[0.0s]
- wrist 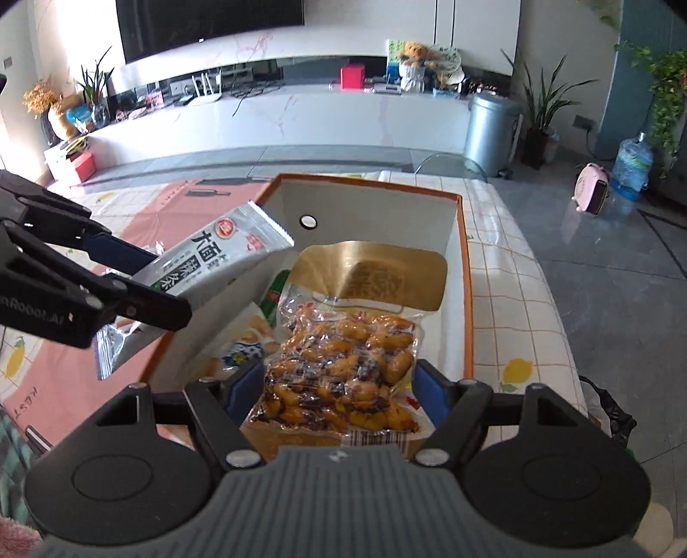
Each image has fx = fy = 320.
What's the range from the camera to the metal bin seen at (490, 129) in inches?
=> 49.5 inches
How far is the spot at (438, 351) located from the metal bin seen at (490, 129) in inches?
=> 54.3 inches
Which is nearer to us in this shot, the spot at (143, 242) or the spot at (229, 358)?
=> the spot at (229, 358)
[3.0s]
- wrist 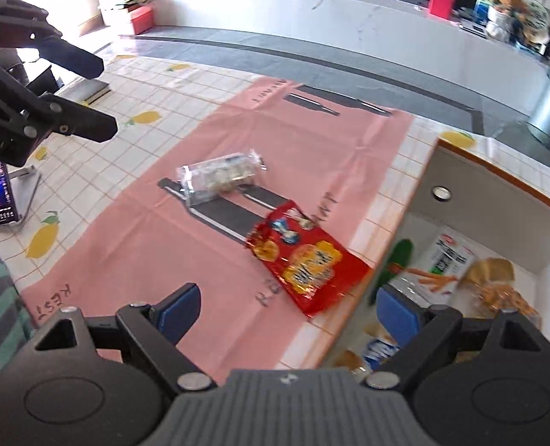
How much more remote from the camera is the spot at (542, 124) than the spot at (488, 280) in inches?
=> 30.5 inches
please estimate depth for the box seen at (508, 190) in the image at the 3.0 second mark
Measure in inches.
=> 10.5 inches
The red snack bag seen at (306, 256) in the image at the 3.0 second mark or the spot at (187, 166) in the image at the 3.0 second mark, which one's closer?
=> the red snack bag seen at (306, 256) in the image at the 3.0 second mark
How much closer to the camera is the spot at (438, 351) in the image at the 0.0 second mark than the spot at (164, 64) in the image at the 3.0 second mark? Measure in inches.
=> 12.3 inches
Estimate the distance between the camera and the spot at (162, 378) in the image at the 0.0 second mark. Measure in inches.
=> 7.9 inches
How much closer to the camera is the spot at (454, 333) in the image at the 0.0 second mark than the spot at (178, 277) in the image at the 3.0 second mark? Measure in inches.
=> 2.8 inches
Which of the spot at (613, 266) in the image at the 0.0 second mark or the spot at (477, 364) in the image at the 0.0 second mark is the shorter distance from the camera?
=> the spot at (477, 364) in the image at the 0.0 second mark
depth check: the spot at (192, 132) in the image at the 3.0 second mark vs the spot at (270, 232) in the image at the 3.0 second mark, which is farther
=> the spot at (192, 132) in the image at the 3.0 second mark
